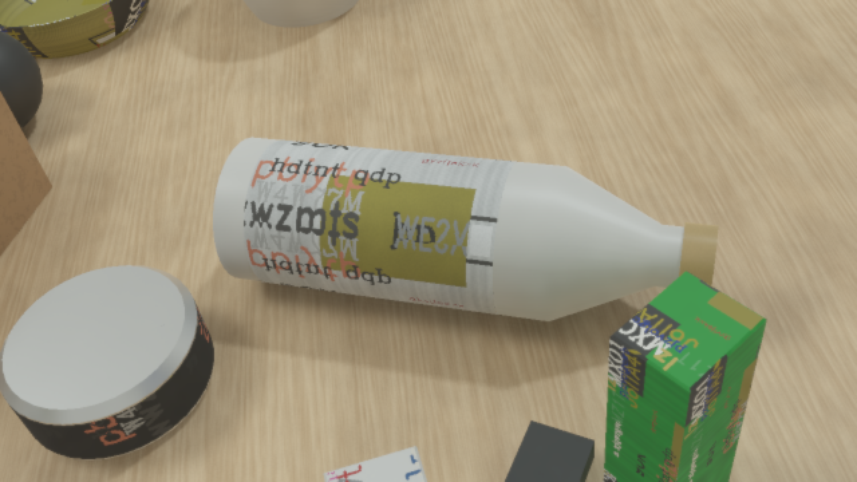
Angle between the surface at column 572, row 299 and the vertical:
5 deg
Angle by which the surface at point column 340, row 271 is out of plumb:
4 deg
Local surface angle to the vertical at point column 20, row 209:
0 deg
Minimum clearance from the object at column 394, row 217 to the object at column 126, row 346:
19 mm
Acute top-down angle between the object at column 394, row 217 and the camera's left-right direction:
16 deg
